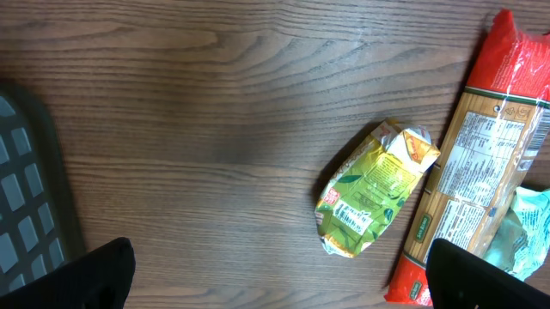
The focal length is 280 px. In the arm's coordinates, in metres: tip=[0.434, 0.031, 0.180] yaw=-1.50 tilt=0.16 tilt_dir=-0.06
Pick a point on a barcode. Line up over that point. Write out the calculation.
Barcode: at (356, 219)
Where the gripper would land: (271, 132)
Gap right in the image ≈ 0.080 m
Gap up in the image ≈ -0.074 m
Image right, in the arm's axes = (cos(yaw), sin(yaw)) = (cos(-1.50), sin(-1.50)) = (0.071, -0.997)
Image up, in the arm's axes = (-sin(yaw), cos(yaw)) = (0.997, 0.071)
Move = gap right * image right + gap up * image up = 0.080 * (0.071, -0.997) + (-0.074) * (0.997, 0.071) = (-0.068, -0.085) m
Target = tip + move = (0.434, 0.031) + (-0.068, -0.085) = (0.366, -0.054) m
Length of the move = sqrt((-0.068)^2 + (-0.085)^2) = 0.109 m
Lined up before moving (within 0.02 m)? 0.109 >= 0.02, so no
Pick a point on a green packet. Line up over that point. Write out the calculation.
Green packet: at (375, 179)
Where the gripper would land: (271, 132)
Gap right in the image ≈ 0.090 m
Gap up in the image ≈ -0.030 m
Image right, in the arm's axes = (cos(yaw), sin(yaw)) = (cos(-1.50), sin(-1.50)) = (0.071, -0.997)
Image up, in the arm's axes = (-sin(yaw), cos(yaw)) = (0.997, 0.071)
Move = gap right * image right + gap up * image up = 0.090 * (0.071, -0.997) + (-0.030) * (0.997, 0.071) = (-0.024, -0.092) m
Target = tip + move = (0.434, 0.031) + (-0.024, -0.092) = (0.410, -0.061) m
Length of the move = sqrt((-0.024)^2 + (-0.092)^2) = 0.095 m
Lined up before moving (within 0.02 m)? 0.095 >= 0.02, so no
